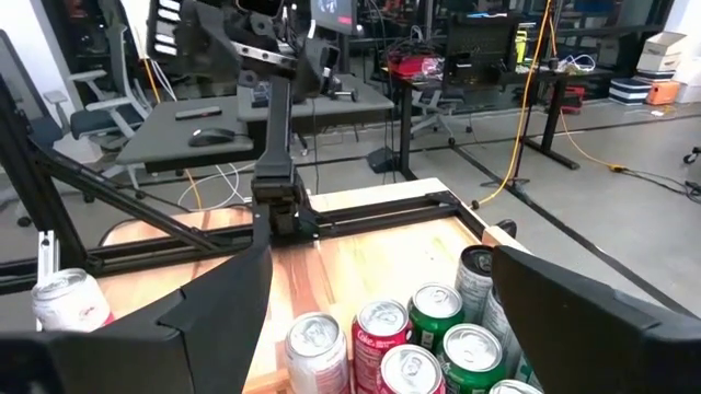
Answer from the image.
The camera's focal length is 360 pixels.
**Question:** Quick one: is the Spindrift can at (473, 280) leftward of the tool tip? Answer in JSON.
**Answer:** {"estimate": false}

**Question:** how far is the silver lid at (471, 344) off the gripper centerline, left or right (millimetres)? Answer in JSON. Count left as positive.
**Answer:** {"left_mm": -98}

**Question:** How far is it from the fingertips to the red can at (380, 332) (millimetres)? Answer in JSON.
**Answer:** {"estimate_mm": 270}

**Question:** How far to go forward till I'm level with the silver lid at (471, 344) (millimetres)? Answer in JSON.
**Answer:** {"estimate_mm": 170}

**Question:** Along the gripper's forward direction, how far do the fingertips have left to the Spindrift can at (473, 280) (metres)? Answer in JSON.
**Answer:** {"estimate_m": 0.229}

